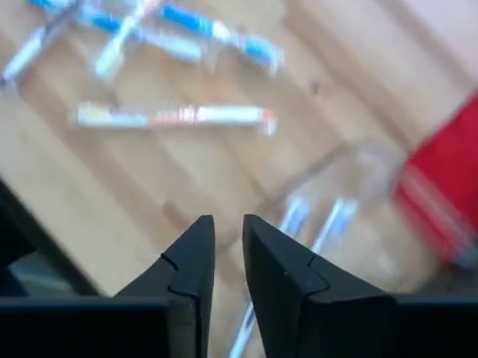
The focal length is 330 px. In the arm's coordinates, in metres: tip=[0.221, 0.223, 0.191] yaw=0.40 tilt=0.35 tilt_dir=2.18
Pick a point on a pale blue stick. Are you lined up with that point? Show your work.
Pale blue stick: at (240, 341)
Spot straight below the gripper: (231, 191)
Offset right in the image ~ 0.008 m
Offset up in the image ~ -0.140 m
Image right, in the arm's axes = (cos(yaw), sin(yaw)) = (cos(0.40), sin(0.40)) = (0.921, 0.389)
Image up, in the arm's axes = (-sin(yaw), cos(yaw)) = (-0.389, 0.921)
Move = offset right * image right + offset up * image up = 0.008 * (0.921, 0.389) + (-0.140) * (-0.389, 0.921) = (0.062, -0.126) m
Target = tip + move = (0.221, 0.223) + (0.062, -0.126) = (0.283, 0.097) m
Length of the move = sqrt(0.062**2 + (-0.126)**2) = 0.140 m
Lined up (within 0.02 m)? 0.140 >= 0.02, so no
